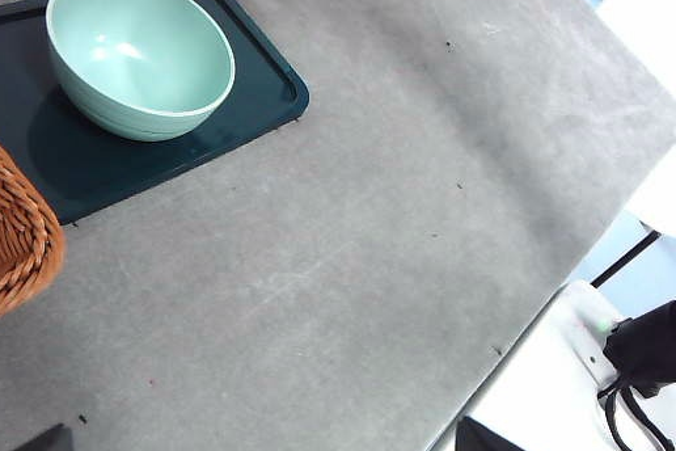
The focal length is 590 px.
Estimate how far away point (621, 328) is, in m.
0.522
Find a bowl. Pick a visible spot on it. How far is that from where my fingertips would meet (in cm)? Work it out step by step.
Where the fingertips would meet: pixel (271, 437), depth ≈ 12.3 cm
Bowl: pixel (142, 55), depth ≈ 44.0 cm
Ahead = object depth - fingertip depth = 44.0 - 12.3 = 31.7 cm
Right of the fingertips ≈ -9.3 cm
Down from the fingertips ≈ -20.5 cm
Distance = √(ahead² + right² + down²) = √(31.7² + (-9.3)² + (-20.5)²) = 38.9 cm
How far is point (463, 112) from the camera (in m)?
0.601
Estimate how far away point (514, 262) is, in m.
0.529
